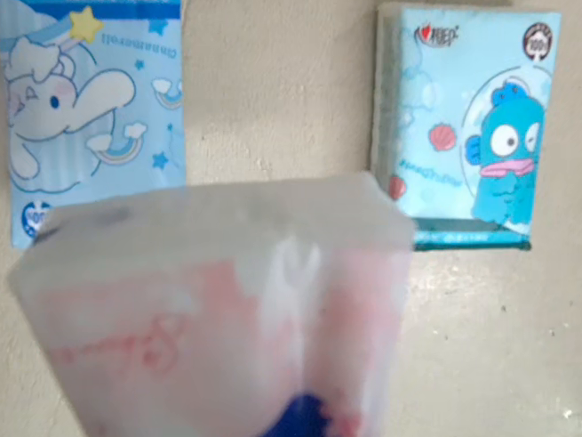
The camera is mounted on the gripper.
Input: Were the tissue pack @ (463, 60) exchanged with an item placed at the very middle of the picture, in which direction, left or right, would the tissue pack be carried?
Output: left
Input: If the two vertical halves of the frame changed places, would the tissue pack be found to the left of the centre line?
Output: yes
